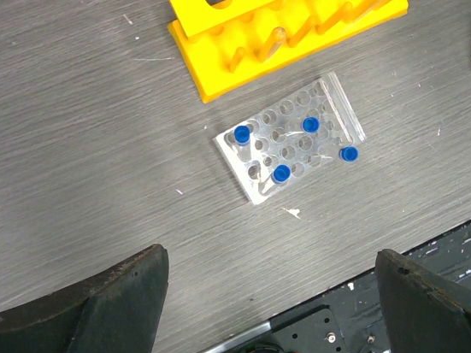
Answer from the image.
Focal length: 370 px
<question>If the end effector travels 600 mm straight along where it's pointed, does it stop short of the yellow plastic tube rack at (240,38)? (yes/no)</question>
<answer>no</answer>
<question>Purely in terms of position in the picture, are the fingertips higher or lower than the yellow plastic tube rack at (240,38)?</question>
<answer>lower</answer>
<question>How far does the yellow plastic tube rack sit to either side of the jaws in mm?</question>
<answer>31 mm left</answer>
